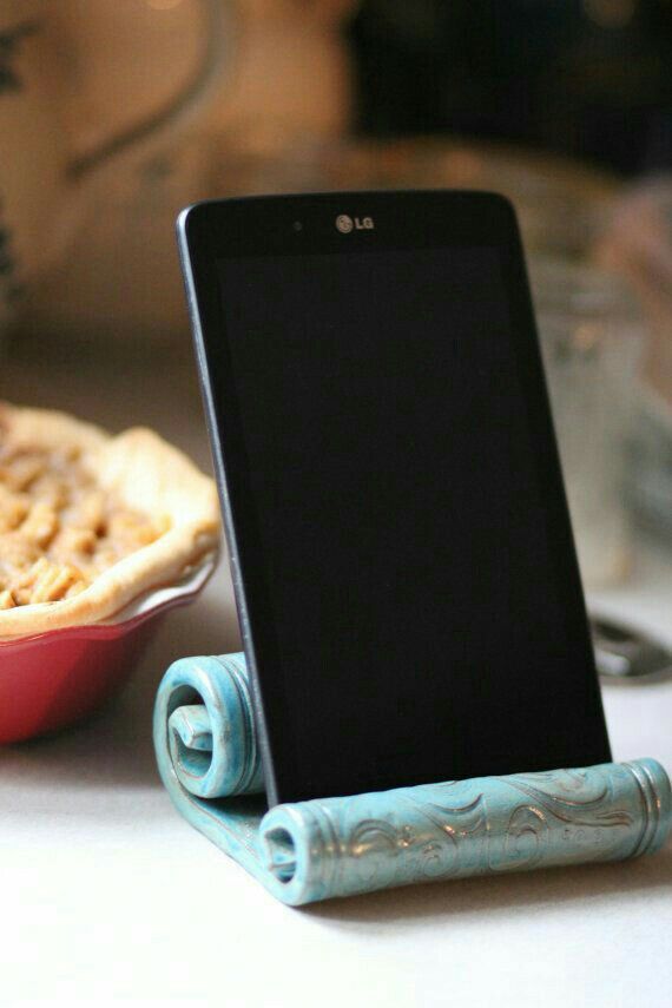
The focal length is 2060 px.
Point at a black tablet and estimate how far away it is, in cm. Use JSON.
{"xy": [390, 488], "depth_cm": 58.9}
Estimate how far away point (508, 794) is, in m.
0.56
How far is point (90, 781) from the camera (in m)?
0.61
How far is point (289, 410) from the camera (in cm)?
58.1
